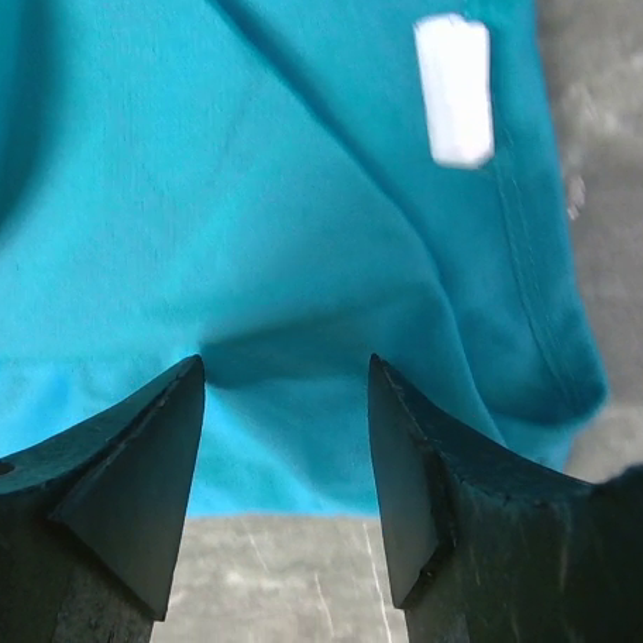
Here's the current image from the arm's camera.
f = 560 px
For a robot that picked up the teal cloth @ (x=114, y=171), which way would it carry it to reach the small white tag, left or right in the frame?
right
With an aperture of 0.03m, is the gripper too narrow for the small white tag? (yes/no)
no
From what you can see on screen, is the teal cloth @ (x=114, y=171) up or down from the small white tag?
down
